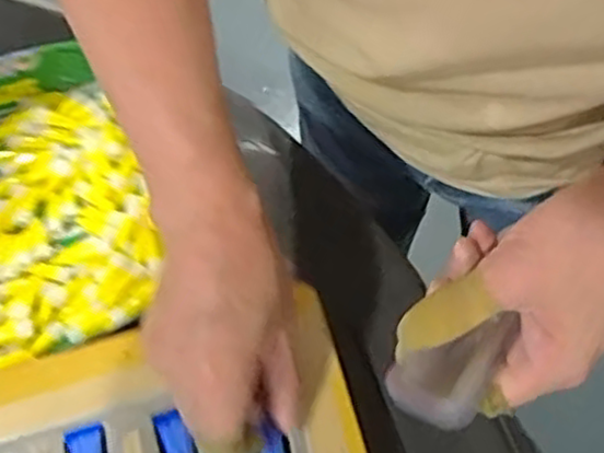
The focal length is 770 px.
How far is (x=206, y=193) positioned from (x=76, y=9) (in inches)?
4.34

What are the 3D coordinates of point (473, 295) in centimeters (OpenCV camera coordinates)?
(7.2, 2.8, 32.2)

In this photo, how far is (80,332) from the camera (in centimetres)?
49.8

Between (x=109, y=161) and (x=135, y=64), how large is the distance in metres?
0.175

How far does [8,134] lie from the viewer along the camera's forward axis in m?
0.555

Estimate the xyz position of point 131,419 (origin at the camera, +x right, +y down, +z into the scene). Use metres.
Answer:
(-0.094, 0.106, 0.448)

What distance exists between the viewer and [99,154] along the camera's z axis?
1.775ft

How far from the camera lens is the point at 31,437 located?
1.459 feet

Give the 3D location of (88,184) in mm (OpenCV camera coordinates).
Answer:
(-147, -31, 539)

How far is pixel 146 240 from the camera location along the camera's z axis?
51.4cm

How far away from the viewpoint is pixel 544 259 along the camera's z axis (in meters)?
0.312

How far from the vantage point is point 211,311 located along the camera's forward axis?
1.274 feet

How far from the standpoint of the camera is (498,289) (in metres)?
0.319

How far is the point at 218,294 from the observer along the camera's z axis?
1.285 ft
